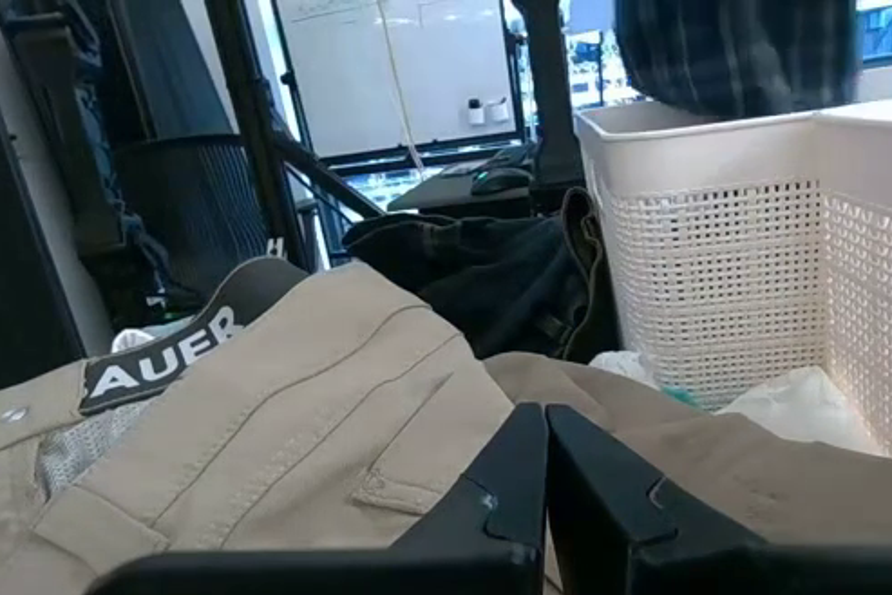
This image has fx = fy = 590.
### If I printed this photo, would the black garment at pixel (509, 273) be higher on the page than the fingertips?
yes

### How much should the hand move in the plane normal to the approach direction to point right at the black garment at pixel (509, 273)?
right: 0.2 inches and down: 3.0 inches

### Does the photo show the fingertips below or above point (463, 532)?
above

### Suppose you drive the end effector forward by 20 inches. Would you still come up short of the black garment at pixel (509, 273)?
no

